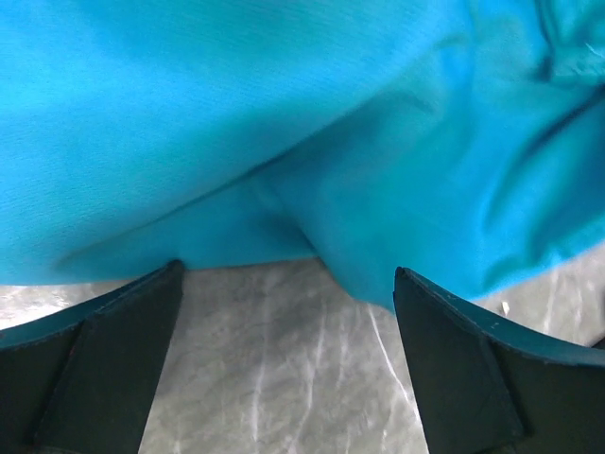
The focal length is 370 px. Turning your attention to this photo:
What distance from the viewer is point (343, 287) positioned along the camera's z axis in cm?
18.5

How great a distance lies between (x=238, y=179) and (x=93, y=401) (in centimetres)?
9.1

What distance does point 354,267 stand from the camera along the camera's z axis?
0.179m

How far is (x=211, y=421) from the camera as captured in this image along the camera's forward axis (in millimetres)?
169

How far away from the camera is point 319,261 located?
17.9cm

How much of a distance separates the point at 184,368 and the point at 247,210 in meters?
0.074

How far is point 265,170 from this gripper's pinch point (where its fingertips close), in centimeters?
4.4

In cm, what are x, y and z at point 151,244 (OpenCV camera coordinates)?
(-5.8, 0.6, 14.2)

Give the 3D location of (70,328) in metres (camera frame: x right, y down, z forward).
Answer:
(-0.051, 0.022, 0.082)

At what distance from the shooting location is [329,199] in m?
0.166

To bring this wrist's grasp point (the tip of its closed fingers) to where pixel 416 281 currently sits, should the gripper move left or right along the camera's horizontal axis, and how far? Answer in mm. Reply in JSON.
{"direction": "right", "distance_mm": 45}

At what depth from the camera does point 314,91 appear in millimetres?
131

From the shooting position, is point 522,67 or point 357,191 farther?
point 522,67

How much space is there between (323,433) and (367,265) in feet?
0.310

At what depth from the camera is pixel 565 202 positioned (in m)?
0.212

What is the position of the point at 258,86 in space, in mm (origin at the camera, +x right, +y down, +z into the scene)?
(-14, -48, 125)

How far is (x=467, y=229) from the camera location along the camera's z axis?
0.199 metres

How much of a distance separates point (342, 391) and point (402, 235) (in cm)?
8.8

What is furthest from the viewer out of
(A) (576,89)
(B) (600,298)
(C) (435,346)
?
(B) (600,298)

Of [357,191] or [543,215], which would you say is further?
[543,215]

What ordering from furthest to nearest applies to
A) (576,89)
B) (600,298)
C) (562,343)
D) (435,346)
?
(600,298)
(576,89)
(435,346)
(562,343)

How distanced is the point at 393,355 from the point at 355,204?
9.3cm

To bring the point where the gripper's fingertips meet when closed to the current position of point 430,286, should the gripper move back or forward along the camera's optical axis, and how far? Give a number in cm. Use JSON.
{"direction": "back", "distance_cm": 2.9}

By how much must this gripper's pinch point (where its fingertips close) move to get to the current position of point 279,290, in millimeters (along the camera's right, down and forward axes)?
(-4, 11, 23)

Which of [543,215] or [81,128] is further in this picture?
[543,215]

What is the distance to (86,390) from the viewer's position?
8.5cm

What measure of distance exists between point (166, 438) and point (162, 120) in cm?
13.6
